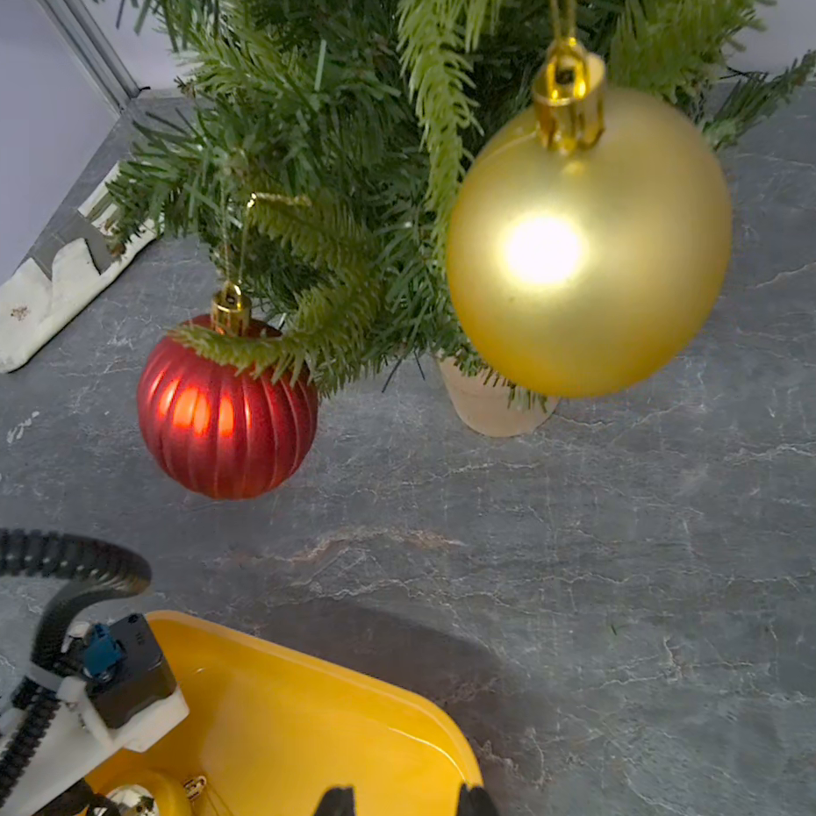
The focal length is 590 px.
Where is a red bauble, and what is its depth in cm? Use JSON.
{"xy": [227, 426], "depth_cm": 17.9}
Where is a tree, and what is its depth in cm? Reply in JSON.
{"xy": [350, 82], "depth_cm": 17.2}
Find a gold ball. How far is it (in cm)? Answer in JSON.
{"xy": [590, 239], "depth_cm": 10.7}
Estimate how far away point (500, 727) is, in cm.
32.9
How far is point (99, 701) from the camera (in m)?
0.235
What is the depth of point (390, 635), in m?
0.369
